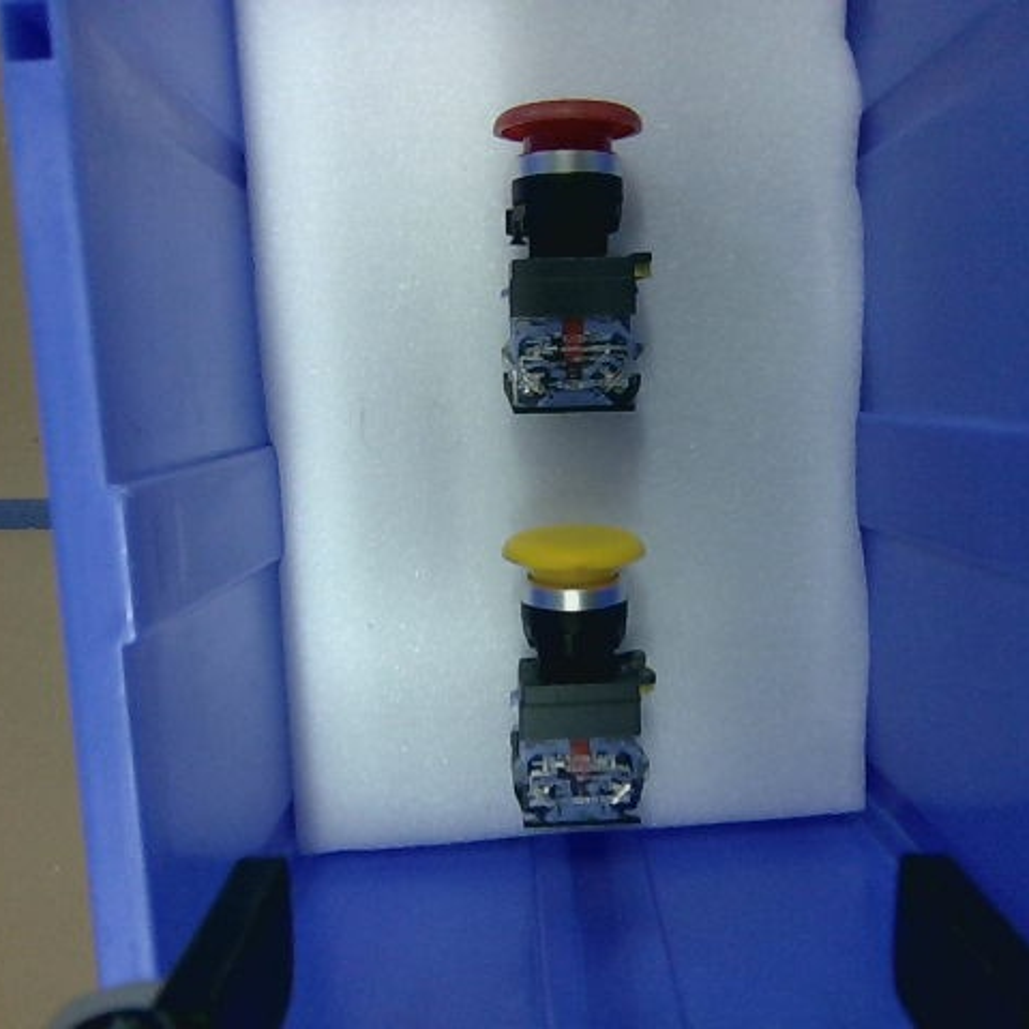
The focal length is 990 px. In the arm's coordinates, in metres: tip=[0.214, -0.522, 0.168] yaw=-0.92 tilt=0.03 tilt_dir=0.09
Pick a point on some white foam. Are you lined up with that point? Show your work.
White foam: at (412, 470)
Spot straight below the gripper: (567, 700)
Error right in the picture ≈ -0.043 m
Error up in the picture ≈ 0.061 m
Picture right, in the arm's axes = (cos(yaw), sin(yaw)) = (cos(-0.92), sin(-0.92)) = (0.606, -0.796)
Picture up, in the arm's axes = (-sin(yaw), cos(yaw)) = (0.796, 0.606)
Move = error right · picture right + error up · picture up = -0.043 · (0.606, -0.796) + 0.061 · (0.796, 0.606) = (0.022, 0.071) m
Goal = tip + move = (0.214, -0.522) + (0.022, 0.071) = (0.236, -0.451) m
Length of the move = √(0.022² + 0.071²) = 0.074 m
Lined up (within 0.02 m)? 0.074 ≥ 0.02, so no
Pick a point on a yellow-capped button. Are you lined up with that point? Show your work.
Yellow-capped button: at (564, 556)
Spot straight below the gripper: (567, 700)
Error right in the picture ≈ 0.000 m
Error up in the picture ≈ 0.039 m
Picture right, in the arm's axes = (cos(yaw), sin(yaw)) = (cos(-0.92), sin(-0.92)) = (0.606, -0.796)
Picture up, in the arm's axes = (-sin(yaw), cos(yaw)) = (0.796, 0.606)
Move = error right · picture right + error up · picture up = 0.000 · (0.606, -0.796) + 0.039 · (0.796, 0.606) = (0.031, 0.024) m
Goal = tip + move = (0.214, -0.522) + (0.031, 0.024) = (0.245, -0.498) m
Length of the move = √(0.031² + 0.024²) = 0.039 m
Lined up (within 0.02 m)? 0.039 ≥ 0.02, so no
